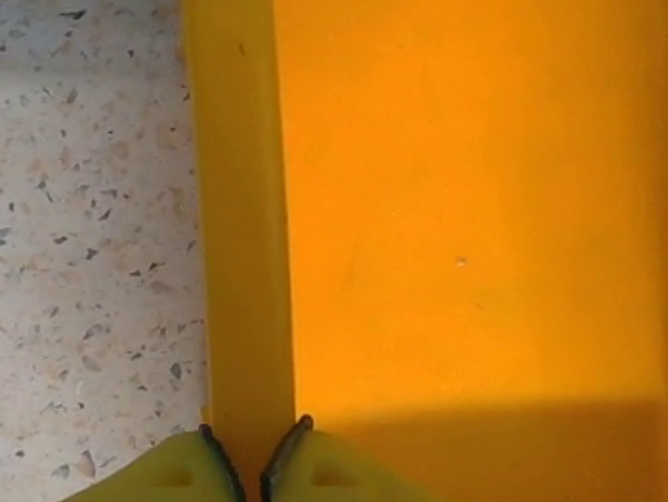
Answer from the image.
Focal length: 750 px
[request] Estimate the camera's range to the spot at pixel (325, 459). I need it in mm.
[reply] Roughly 84 millimeters.
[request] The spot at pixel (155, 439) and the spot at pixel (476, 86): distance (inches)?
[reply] It's about 4 inches.
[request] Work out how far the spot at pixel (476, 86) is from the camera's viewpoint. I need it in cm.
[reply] Roughly 16 centimeters from the viewpoint.
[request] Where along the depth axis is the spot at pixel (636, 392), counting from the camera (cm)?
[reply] Around 18 centimeters.
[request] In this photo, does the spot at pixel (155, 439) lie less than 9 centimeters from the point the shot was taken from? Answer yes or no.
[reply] No
